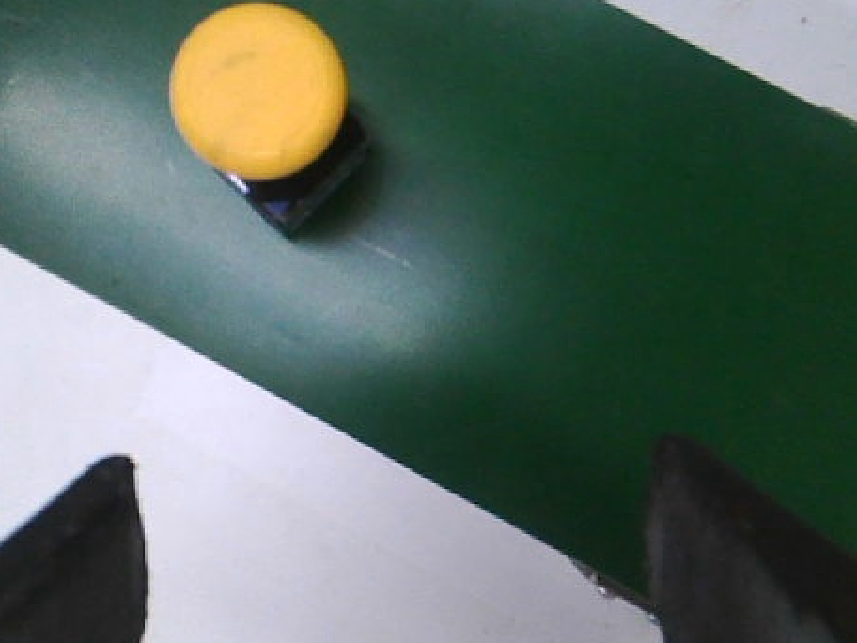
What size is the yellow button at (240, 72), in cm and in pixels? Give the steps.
True size ≈ 3.7 cm
Endpoints: (195, 27), (320, 152)
Size in the image = √((320 − 195)² + (152 − 27)²) = 177 px
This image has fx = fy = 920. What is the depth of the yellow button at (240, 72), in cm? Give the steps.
Depth = focal length × true size / size in the image = 920 × 3.7 / 177 = 19.2 cm
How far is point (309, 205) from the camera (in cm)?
24.1
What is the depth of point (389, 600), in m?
0.324
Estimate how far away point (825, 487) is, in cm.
26.0
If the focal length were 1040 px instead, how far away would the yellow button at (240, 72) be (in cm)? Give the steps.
Depth = focal length × true size / size in the image = 1040 × 3.7 / 177 = 21.7 cm
